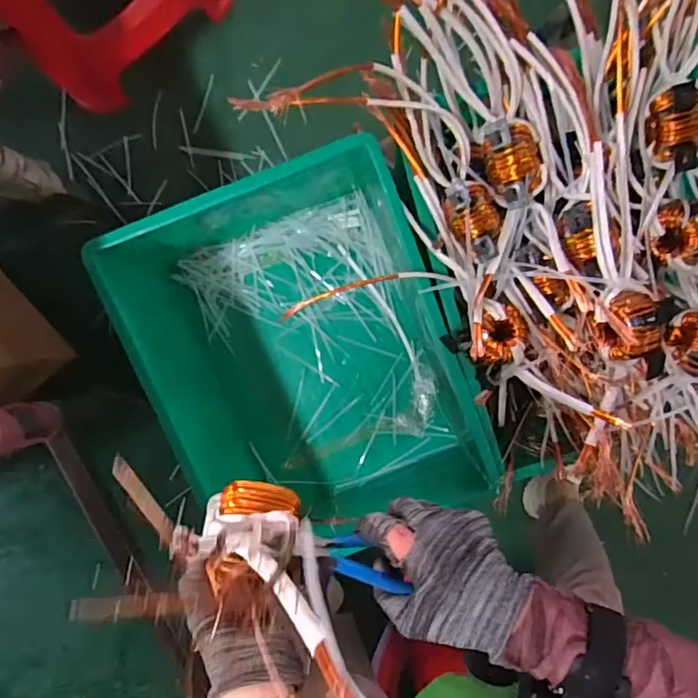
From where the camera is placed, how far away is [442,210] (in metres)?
0.700

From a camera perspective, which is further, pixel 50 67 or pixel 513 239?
pixel 50 67

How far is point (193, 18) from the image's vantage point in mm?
1046

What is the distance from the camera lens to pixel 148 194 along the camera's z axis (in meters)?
1.092

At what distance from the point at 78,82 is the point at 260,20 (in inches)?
13.17

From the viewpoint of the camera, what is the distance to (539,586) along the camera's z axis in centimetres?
35.0

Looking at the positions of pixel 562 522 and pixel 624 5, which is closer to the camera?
pixel 624 5

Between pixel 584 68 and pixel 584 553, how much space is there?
718mm

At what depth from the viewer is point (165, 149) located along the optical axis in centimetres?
108.7

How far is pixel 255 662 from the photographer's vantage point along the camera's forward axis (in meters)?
0.352

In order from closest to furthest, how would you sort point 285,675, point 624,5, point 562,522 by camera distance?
point 285,675, point 624,5, point 562,522

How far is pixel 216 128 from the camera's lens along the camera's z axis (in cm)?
108.2

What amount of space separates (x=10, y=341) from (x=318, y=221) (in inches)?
21.88

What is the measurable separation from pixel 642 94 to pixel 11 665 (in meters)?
1.526

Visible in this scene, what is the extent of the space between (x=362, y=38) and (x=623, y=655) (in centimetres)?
101.4

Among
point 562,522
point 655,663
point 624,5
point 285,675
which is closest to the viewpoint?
point 655,663

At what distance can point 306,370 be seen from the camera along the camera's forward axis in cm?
95.8

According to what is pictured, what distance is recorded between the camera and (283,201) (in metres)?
0.916

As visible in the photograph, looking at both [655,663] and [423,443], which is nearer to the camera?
[655,663]

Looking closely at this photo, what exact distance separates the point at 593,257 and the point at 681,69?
0.909ft

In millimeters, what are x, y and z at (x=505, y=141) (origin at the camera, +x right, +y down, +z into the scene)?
(187, -243, 636)

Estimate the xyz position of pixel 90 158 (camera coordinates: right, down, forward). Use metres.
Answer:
(-0.487, -0.359, 1.091)

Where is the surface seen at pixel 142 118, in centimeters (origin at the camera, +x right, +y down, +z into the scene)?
(-38.6, -43.3, 108.3)
